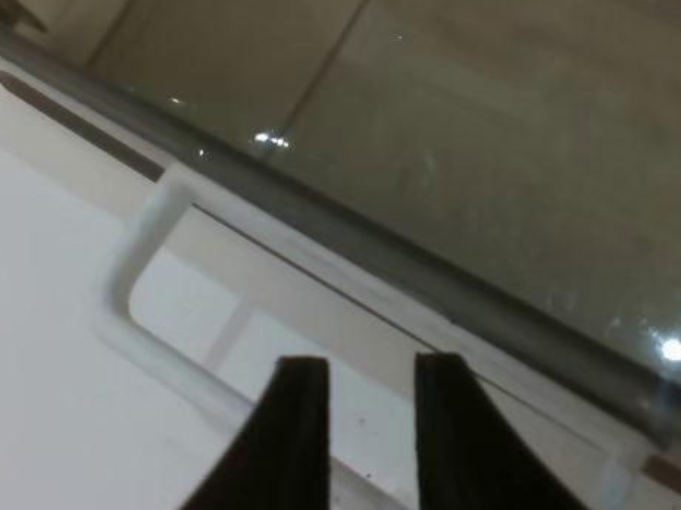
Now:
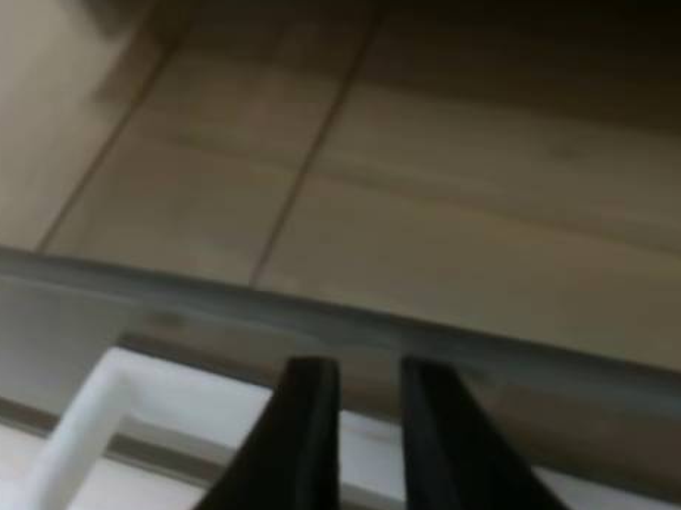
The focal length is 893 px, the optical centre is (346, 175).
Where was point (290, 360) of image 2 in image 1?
on the gripper
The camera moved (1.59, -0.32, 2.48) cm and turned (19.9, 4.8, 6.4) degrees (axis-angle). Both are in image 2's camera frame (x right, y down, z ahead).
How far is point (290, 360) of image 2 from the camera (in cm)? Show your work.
Match in image 1: it moves with the camera, so can't triangulate
Depth ~ 11.5 cm
